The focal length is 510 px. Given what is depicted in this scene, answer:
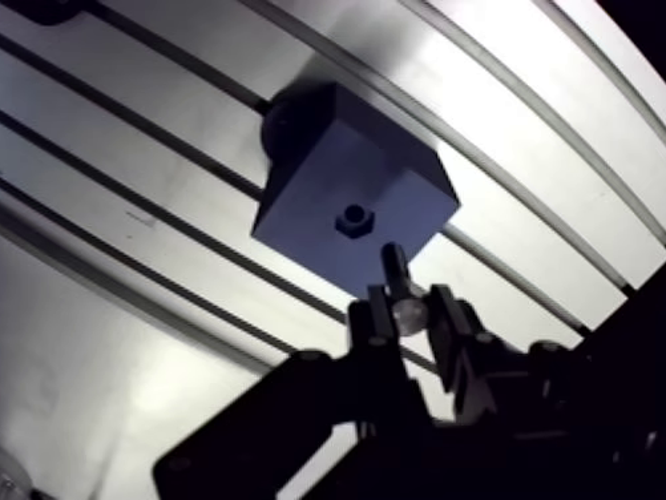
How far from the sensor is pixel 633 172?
30.1cm

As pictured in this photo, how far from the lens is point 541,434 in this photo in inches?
3.53

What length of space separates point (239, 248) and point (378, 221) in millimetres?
126

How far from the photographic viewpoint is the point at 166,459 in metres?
0.09

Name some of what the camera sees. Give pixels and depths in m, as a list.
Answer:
- bolt (395, 266): 0.193 m
- block (315, 173): 0.232 m

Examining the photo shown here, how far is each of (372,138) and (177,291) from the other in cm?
20.5

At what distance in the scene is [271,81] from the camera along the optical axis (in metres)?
0.28

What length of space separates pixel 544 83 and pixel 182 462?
0.909 ft

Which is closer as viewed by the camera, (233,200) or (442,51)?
(442,51)

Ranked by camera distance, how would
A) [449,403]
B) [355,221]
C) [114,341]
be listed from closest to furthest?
[355,221], [114,341], [449,403]

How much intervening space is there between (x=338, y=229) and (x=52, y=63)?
0.21 m

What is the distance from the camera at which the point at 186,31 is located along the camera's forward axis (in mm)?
261

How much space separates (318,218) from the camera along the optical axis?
0.802ft

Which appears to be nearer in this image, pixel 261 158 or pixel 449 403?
pixel 261 158

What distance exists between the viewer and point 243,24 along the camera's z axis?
0.26 meters

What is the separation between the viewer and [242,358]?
1.277ft

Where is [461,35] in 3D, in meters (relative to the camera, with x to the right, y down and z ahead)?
(0.075, -0.123, 0.268)

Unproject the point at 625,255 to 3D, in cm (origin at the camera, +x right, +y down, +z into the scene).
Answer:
(21.9, 0.4, 33.6)
